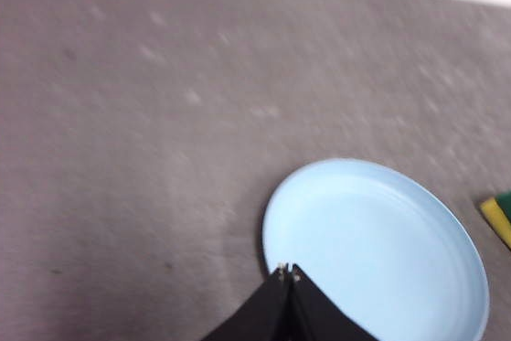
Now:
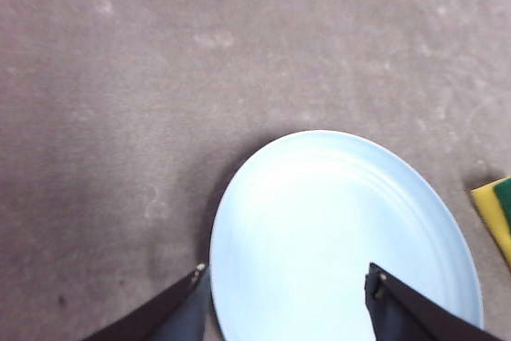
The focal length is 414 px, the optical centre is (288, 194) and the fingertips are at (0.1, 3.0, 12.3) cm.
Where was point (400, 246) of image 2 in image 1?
[416, 246]
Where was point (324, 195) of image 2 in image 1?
[349, 208]
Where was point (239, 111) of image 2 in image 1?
[284, 154]
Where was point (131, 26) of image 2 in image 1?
[209, 107]
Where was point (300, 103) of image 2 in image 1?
[329, 148]
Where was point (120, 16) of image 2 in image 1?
[202, 102]
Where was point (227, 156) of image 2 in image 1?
[274, 181]
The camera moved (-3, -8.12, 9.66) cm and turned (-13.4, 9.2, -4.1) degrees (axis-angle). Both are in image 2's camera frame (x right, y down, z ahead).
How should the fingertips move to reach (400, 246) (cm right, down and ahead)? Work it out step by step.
In image 1: (416, 246)
Lens distortion: small
With the camera's turn undone = (416, 246) rotated by (13.4, -9.2, 4.1) degrees = (345, 155)
Disparity in y = 155 − 246 = -91 px
Pixels from centre = 155 − 194 = -39 px
Depth = (focal length × move down − pixels from centre × move ahead) ÷ disparity = (414 × (-8.12) − (-39) × 9.66) ÷ (-91) = (-3361.68 − (-376.74)) ÷ (-91) = -2984.94 ÷ (-91) = 32.8 cm
Right of the camera = (x − centre x) × depth ÷ focal length = (400 − 288) × 32.8 ÷ 414 = 8.9 cm
Down from the camera = (y − centre y) × depth ÷ focal length = (246 − 194) × 32.8 ÷ 414 = 4.1 cm
Offset = (right, down, depth) − fingertips = (8.9, 4.1, 32.8) − (0.1, 3.0, 12.3) = (8.8, 1.1, 20.5) cm
Between the fingers? no
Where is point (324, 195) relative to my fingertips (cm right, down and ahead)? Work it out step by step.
In image 1: (349, 208)
Lens distortion: small
With the camera's turn undone = (349, 208) rotated by (13.4, -9.2, 4.1) degrees = (285, 112)
Disparity in y = 112 − 195 = -83 px
Pixels from centre = 112 − 194 = -82 px
Depth = (focal length × move down − pixels from centre × move ahead) ÷ disparity = (414 × (-8.12) − (-82) × 9.66) ÷ (-83) = (-3361.68 − (-792.12)) ÷ (-83) = -2569.56 ÷ (-83) = 31.0 cm
Right of the camera = (x − centre x) × depth ÷ focal length = (324 − 288) × 31.0 ÷ 414 = 2.7 cm
Down from the camera = (y − centre y) × depth ÷ focal length = (195 − 194) × 31.0 ÷ 414 = 0.1 cm
Offset = (right, down, depth) − fingertips = (2.7, 0.1, 31.0) − (0.1, 3.0, 12.3) = (2.6, -2.9, 18.7) cm
Between the fingers? no
